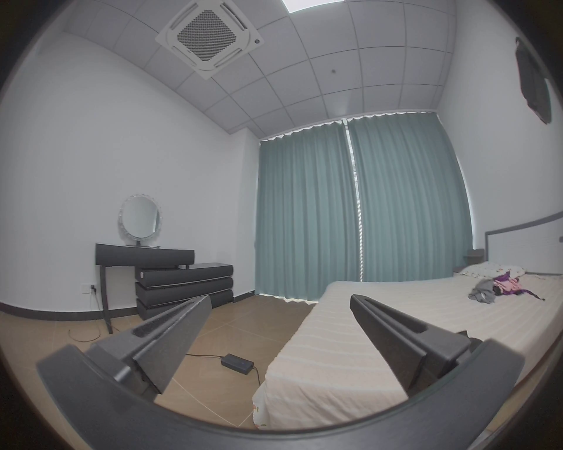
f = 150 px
[INFO] lens-to-spot at <362, 268> distance (m): 1.78
[INFO] the spot at <267, 279> camera depth (m): 2.37
[INFO] range to the spot at <176, 182> (m): 1.69
[INFO] depth reading for the spot at <228, 152> (m): 2.47
[INFO] the spot at <250, 153> observed depth (m): 2.53
